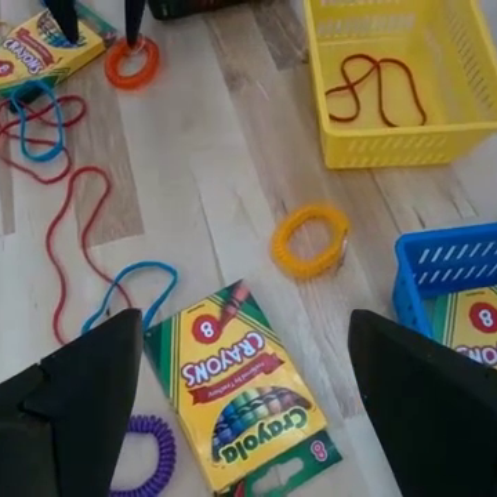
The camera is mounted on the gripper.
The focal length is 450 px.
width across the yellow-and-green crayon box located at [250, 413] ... 7.0 cm.
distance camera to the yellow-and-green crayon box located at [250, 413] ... 24.6 cm.
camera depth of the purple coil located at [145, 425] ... 25.4 cm.
